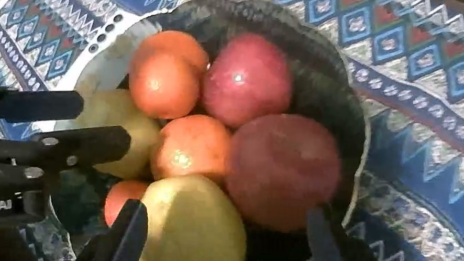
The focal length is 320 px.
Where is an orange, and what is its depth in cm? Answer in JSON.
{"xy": [165, 84], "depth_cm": 22.1}
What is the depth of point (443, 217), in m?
0.182
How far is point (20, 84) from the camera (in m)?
0.346
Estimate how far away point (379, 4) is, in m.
0.254
